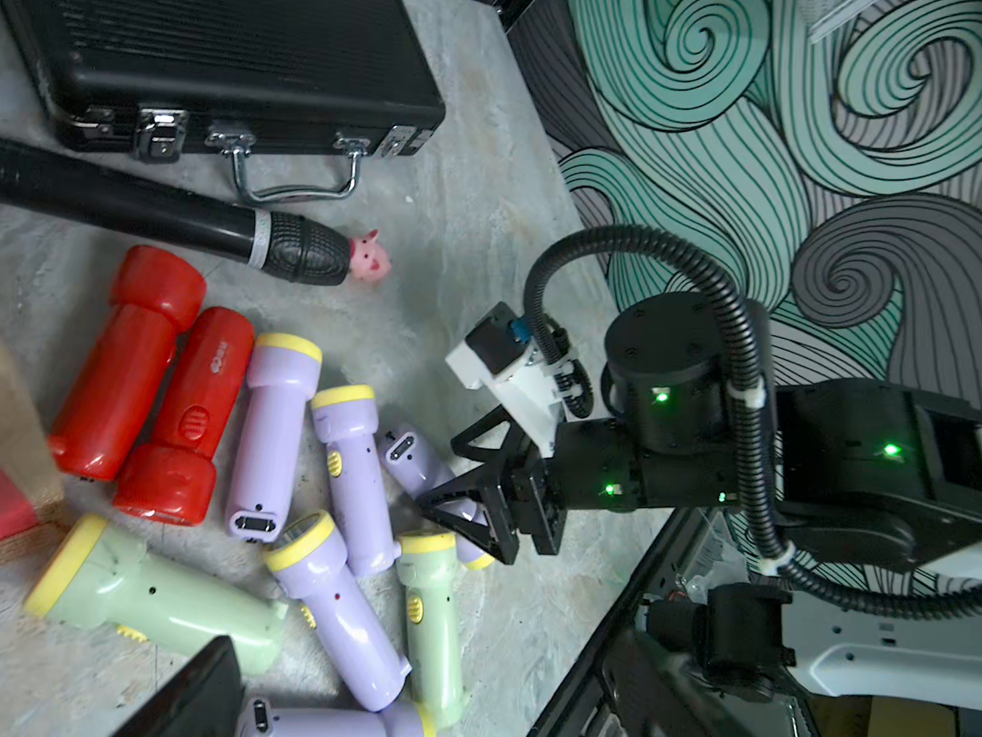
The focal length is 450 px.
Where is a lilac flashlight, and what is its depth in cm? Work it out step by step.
Pixel: (282, 377)
Opposite edges: (242, 430), (300, 444)
Apparent size = √((300 − 242)² + (444 − 430)²) = 60 px
Real size ≈ 3.6 cm
Distance = focal length × real size ÷ apparent size = 450 × 3.6 ÷ 60 = 27.0 cm
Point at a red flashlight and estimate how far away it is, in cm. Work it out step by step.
Pixel: (166, 477)
Opposite edges: (156, 519), (217, 307)
Apparent size = √((217 − 156)² + (519 − 307)²) = 221 px
Real size ≈ 11.9 cm
Distance = focal length × real size ÷ apparent size = 450 × 11.9 ÷ 221 = 24.2 cm
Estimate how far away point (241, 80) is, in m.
0.286
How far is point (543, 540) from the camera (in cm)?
29.8
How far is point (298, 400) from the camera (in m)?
0.295
